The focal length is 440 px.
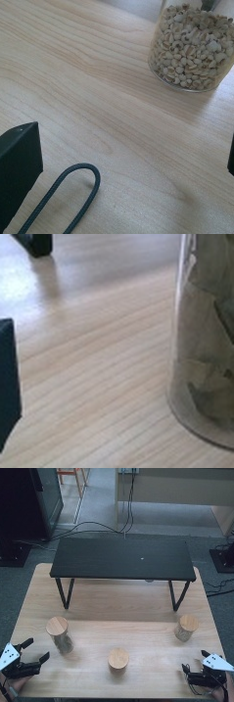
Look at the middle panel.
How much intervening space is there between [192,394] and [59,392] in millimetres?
64

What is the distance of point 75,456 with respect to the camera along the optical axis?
0.18 metres

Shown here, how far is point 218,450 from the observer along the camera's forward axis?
0.18 metres

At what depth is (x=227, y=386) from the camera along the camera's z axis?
16.0 cm

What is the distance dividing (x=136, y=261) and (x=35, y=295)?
0.07 metres

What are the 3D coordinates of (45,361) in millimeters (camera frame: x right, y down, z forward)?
(-35, 5, 221)

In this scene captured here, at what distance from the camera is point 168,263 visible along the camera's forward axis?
29.5 cm

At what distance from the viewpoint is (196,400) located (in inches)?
6.77

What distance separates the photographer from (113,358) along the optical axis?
0.729 feet

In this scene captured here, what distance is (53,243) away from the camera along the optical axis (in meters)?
0.32

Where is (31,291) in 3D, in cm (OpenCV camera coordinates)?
(-5.1, -3.6, 27.0)

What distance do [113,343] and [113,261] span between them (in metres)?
0.09

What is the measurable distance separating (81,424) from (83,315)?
7.9 centimetres

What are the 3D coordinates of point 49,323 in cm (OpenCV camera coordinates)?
(-3.7, -1.5, 24.5)

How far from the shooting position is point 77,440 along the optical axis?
0.603ft

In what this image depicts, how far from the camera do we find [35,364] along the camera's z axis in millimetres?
220
